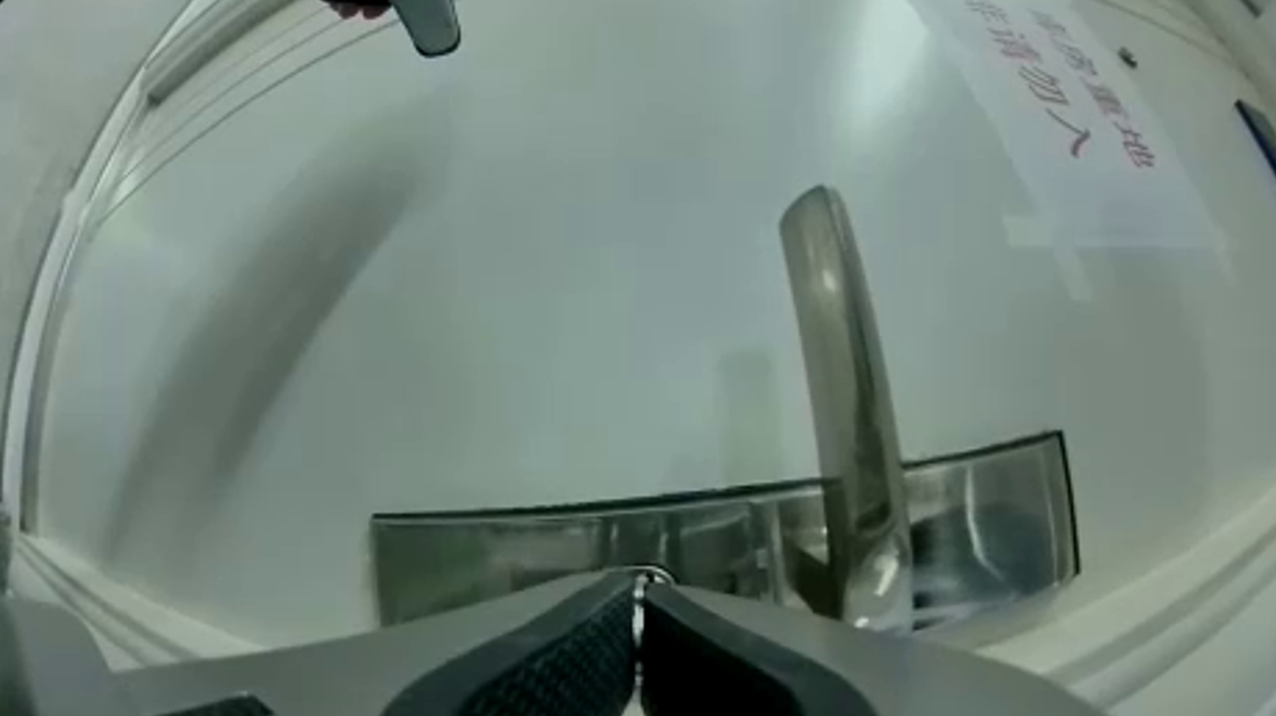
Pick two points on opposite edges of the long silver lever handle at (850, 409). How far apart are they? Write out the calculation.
Real size ≈ 2.0 cm
Endpoints: (818, 413), (892, 404)
Size in pixels = sqrt((892 - 818)^2 + (413 - 404)^2) = 75 px
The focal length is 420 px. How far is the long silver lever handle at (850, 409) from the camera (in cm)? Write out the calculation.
Depth = focal length * real size / size in pixels = 420 * 2.0 / 75 = 11.2 cm
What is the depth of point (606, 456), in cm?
17.5
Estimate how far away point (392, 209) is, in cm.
22.3
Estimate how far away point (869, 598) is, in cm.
9.4
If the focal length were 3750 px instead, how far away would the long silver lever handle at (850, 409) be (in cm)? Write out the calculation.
Depth = focal length * real size / size in pixels = 3750 * 2.0 / 75 = 100.0 cm
